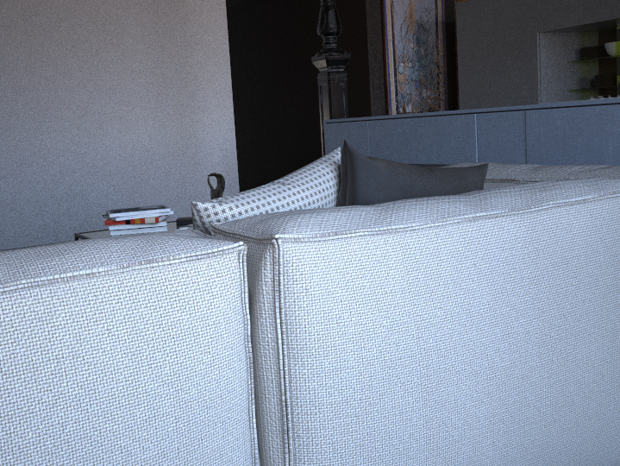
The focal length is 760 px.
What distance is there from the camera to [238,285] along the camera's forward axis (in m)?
1.23

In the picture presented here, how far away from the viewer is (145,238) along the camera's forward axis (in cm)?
124

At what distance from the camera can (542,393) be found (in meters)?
1.54

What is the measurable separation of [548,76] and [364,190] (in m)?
5.13

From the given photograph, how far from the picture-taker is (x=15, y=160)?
591cm

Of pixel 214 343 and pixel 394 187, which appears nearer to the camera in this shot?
pixel 214 343

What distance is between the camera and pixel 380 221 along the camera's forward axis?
4.66 feet

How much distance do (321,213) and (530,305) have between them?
0.46 meters

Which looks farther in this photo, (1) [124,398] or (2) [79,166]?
(2) [79,166]

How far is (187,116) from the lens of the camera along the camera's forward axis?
6.63 m

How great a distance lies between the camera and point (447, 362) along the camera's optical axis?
1413mm

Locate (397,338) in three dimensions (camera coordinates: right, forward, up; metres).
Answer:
(0.15, 1.36, -0.19)

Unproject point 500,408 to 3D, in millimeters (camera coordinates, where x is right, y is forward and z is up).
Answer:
(360, 1481, -332)

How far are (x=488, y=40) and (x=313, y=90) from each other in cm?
233

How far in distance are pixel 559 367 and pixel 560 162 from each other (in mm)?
1930

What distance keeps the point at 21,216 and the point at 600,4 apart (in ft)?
15.4

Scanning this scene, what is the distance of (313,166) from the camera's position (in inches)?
69.4

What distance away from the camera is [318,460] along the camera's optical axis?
1.32 metres

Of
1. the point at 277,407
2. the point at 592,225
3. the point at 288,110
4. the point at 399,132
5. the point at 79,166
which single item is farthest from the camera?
the point at 288,110

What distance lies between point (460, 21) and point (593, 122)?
412 centimetres

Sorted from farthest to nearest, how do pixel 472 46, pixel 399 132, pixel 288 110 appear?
pixel 288 110
pixel 472 46
pixel 399 132

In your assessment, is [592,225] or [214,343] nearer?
[214,343]

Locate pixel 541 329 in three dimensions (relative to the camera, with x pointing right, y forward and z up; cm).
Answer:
(45, 153, -19)
